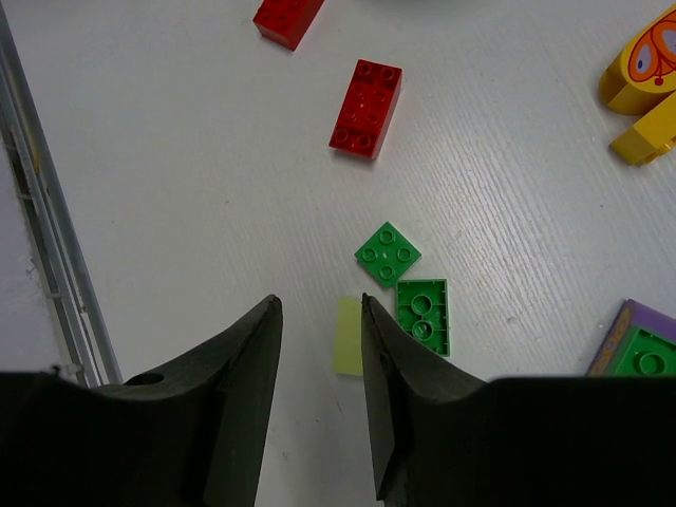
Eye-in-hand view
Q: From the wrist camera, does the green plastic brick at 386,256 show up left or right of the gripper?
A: Right.
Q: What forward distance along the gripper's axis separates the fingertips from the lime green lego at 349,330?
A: 5 cm.
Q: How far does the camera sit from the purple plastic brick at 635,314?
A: 24 cm.
